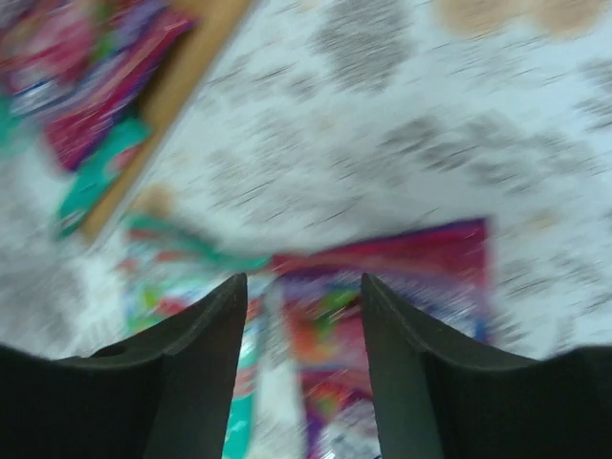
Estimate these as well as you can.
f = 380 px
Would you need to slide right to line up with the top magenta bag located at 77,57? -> No
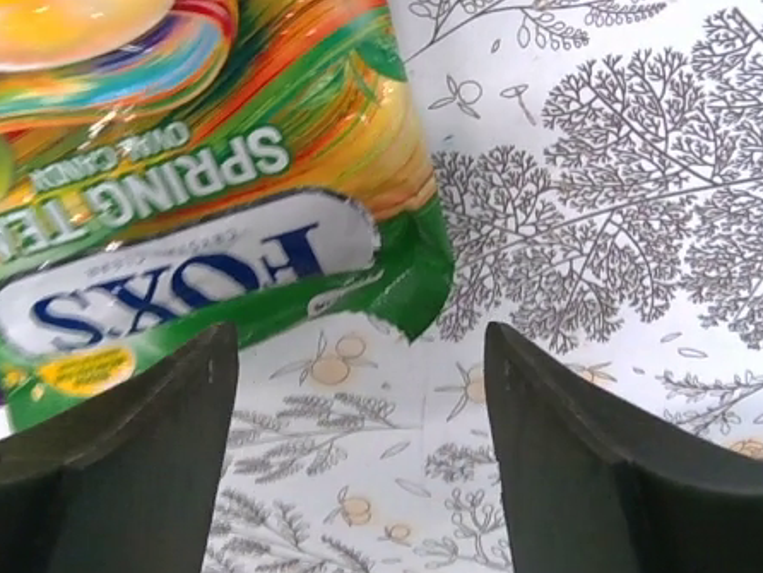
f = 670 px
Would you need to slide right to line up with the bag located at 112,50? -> No
